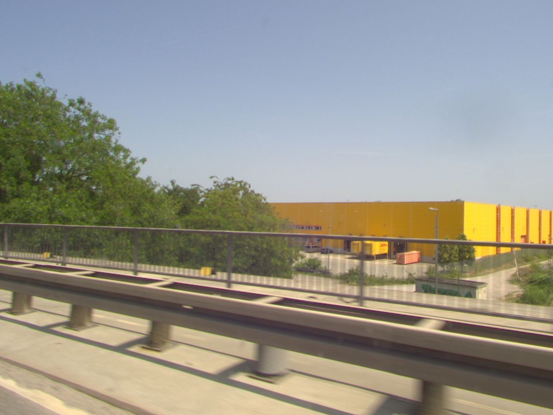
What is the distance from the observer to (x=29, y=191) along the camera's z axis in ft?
60.6

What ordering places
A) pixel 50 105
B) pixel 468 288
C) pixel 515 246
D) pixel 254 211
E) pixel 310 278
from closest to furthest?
1. pixel 515 246
2. pixel 50 105
3. pixel 254 211
4. pixel 468 288
5. pixel 310 278

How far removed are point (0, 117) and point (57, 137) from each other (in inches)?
116

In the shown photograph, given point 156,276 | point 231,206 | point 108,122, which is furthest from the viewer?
point 231,206

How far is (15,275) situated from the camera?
513 centimetres

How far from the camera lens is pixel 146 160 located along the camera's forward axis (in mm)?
25795

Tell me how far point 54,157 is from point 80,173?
8.40 feet

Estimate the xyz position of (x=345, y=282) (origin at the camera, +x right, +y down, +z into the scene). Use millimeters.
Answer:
(9900, 10350, 56650)

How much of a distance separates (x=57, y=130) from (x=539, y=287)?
203ft

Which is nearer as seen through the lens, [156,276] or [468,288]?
[156,276]

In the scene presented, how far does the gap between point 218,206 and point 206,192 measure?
978cm

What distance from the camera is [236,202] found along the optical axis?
32754mm

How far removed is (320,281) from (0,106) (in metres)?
46.6

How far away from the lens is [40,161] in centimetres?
1958

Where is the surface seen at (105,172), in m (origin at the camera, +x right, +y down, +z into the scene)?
(-8.85, -1.76, 21.25)

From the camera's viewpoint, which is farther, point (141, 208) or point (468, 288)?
point (468, 288)

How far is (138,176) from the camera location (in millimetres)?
25078

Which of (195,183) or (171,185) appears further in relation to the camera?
(195,183)

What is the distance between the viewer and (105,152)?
909 inches

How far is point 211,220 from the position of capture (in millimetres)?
29658

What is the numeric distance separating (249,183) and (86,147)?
1975 centimetres

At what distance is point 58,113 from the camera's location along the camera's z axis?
23273 mm

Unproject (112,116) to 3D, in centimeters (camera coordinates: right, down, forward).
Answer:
(-991, -526, 2463)
